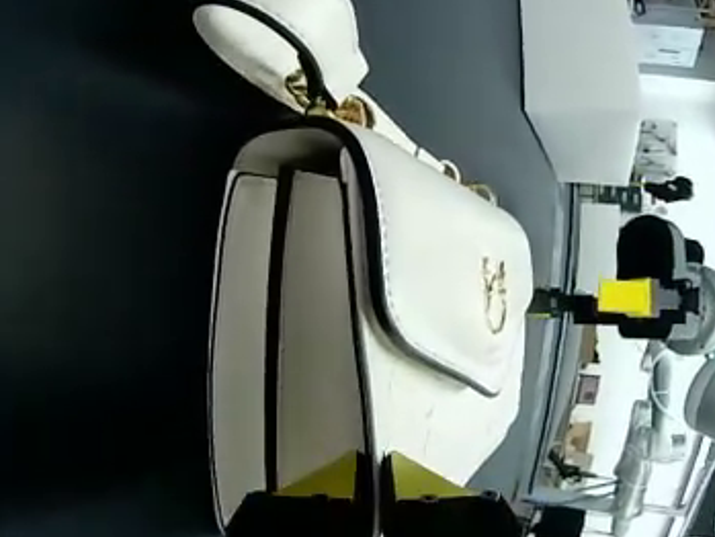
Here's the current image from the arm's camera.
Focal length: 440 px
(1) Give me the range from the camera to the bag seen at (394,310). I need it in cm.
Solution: Roughly 10.6 cm
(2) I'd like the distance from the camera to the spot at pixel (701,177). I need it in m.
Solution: Roughly 4.175 m
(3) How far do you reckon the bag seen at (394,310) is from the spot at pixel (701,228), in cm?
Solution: Roughly 597.2 cm
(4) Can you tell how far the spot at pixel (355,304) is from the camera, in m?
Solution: Roughly 0.105 m
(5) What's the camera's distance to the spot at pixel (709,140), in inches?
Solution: Roughly 160.0 in
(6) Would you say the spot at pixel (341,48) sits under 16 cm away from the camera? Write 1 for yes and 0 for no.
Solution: 1
